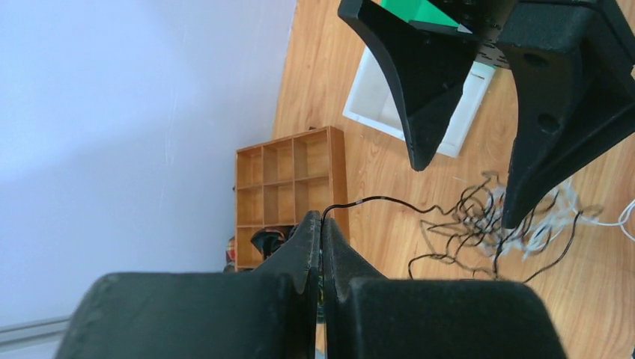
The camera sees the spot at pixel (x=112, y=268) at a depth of 63.6 centimeters.
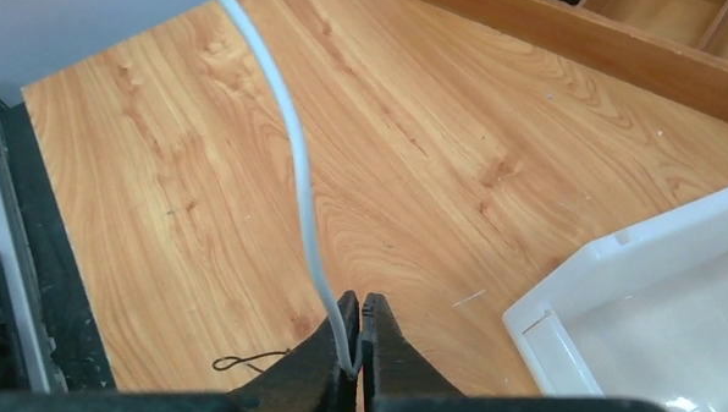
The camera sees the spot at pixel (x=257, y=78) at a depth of 45.0 centimeters.
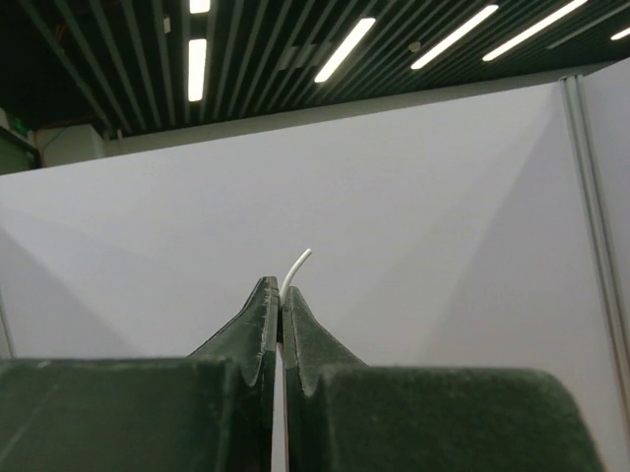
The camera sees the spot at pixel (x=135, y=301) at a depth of 72.1 centimeters.
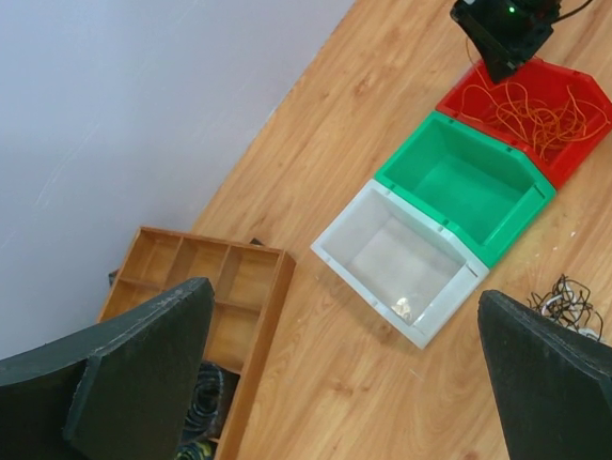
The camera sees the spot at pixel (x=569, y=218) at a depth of 51.8 centimeters.
